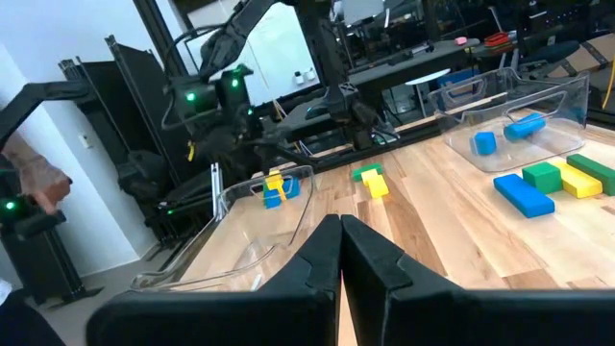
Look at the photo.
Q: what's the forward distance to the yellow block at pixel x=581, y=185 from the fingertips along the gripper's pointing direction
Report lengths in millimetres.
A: 237 mm
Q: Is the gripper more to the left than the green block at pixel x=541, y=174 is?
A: Yes
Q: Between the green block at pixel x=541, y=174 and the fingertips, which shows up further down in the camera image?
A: The fingertips
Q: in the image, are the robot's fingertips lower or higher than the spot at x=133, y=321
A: Higher
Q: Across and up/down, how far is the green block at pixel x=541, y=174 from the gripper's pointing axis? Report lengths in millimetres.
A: 270 mm right, 81 mm down
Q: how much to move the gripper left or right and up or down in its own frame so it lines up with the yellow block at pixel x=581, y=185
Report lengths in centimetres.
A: 29.9 cm right, 8.4 cm down
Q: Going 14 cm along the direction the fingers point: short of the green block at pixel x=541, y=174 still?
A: Yes
